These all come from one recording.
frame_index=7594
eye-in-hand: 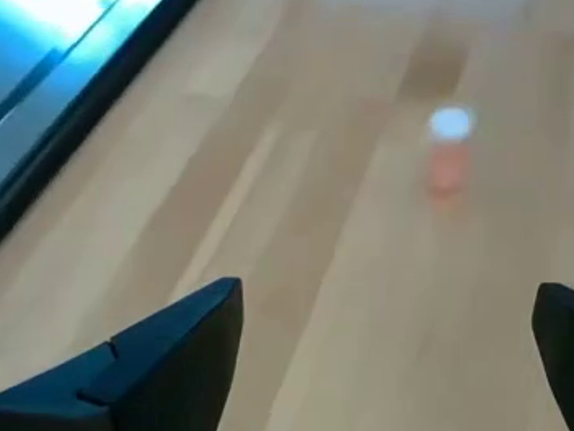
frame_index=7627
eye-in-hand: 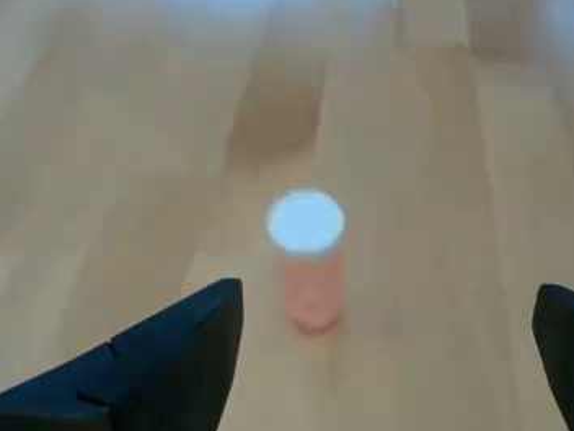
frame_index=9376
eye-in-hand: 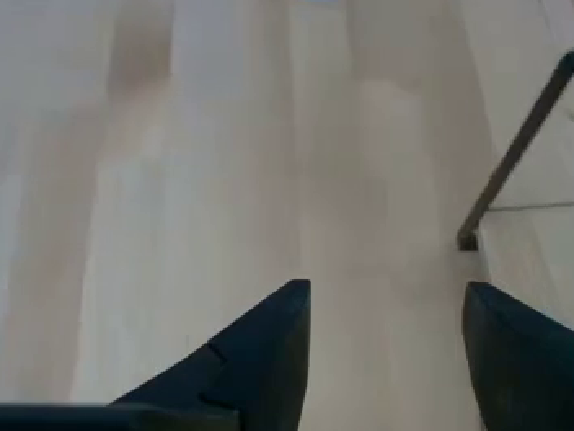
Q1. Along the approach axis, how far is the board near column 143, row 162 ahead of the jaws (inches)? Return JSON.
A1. {"answer_in": 10.5}

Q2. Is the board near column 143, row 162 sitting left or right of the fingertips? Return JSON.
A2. {"answer": "left"}

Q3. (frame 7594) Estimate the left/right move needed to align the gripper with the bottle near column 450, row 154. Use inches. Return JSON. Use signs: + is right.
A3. {"right_in": 2.5}

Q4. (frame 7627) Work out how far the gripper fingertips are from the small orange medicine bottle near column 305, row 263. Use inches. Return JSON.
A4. {"answer_in": 2.8}

